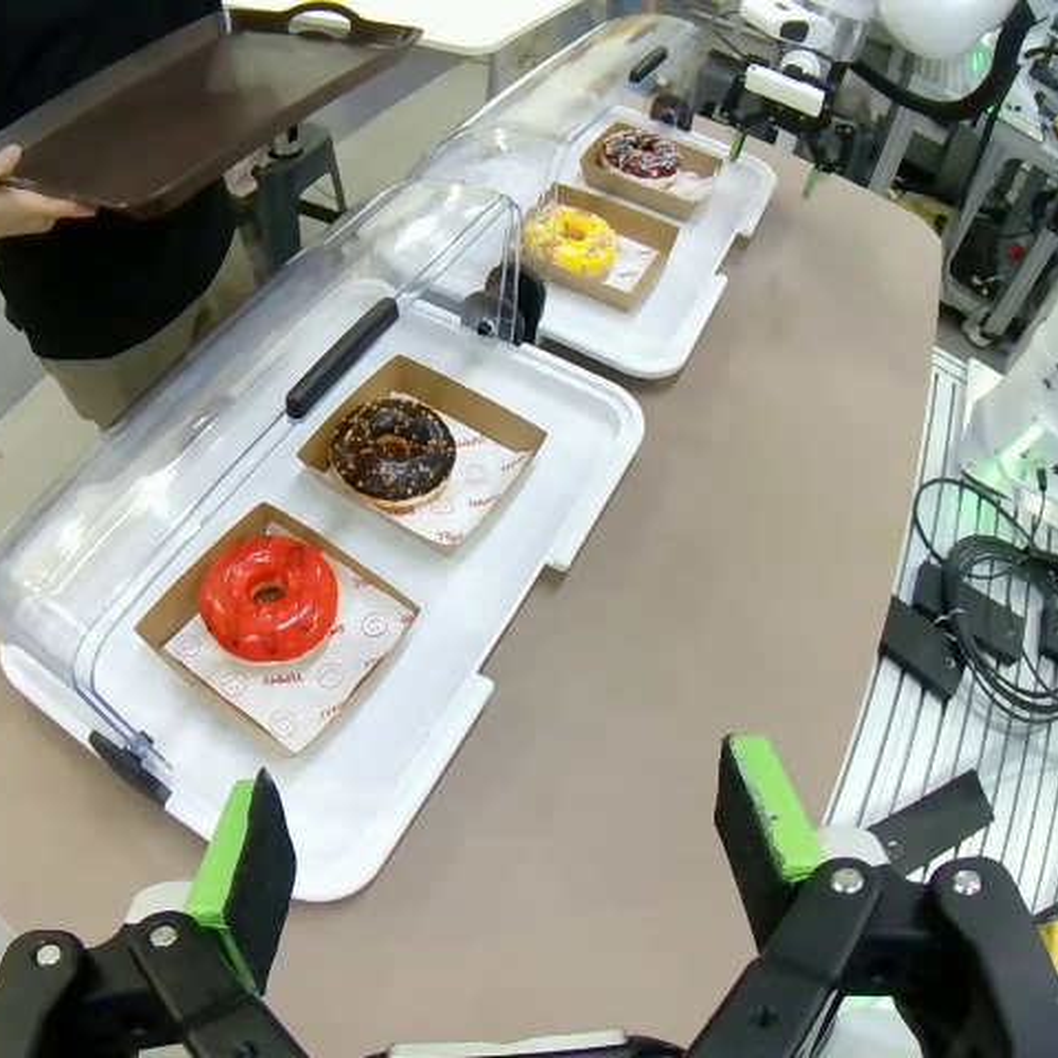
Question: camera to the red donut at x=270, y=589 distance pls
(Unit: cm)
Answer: 51.8 cm

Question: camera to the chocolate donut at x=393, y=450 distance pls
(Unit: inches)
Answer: 23.0 in

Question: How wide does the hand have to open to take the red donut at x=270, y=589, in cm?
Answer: 9.0 cm

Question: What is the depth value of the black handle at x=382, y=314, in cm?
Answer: 42.2 cm

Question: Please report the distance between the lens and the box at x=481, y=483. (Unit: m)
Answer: 0.598 m

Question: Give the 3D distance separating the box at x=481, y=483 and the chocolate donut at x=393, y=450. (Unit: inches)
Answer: 2.8 in

